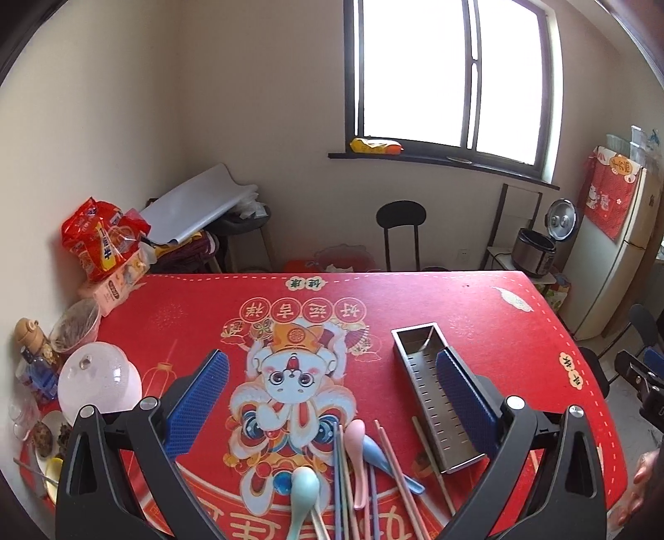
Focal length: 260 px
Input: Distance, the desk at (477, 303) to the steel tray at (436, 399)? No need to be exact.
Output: ~312 millimeters.
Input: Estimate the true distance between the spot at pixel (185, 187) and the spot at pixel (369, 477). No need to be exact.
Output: ~1196 millimeters.
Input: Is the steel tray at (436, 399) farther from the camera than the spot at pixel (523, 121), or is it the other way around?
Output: The spot at pixel (523, 121).
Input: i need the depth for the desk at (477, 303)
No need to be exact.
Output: ~581 millimeters.
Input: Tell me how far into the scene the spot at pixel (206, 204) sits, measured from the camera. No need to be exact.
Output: ~973 millimeters.
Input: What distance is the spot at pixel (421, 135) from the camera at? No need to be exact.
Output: ~1210 millimeters.
